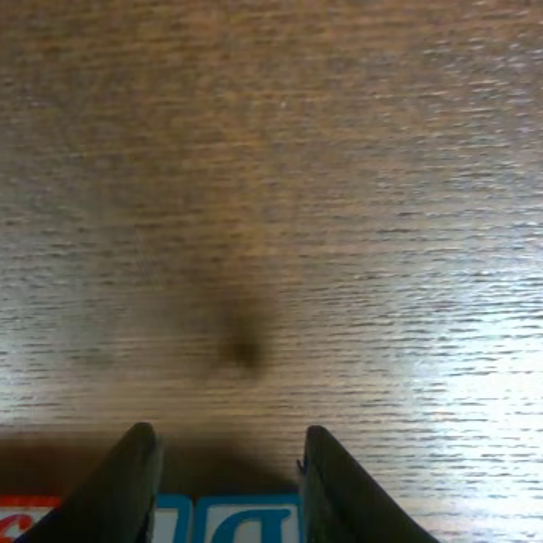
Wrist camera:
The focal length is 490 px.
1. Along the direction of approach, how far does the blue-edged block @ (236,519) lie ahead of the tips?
10 mm.
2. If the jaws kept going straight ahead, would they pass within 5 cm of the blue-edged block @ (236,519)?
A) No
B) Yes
B) Yes
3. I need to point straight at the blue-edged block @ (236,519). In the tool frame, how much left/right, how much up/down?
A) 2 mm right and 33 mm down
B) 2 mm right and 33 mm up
A) 2 mm right and 33 mm down
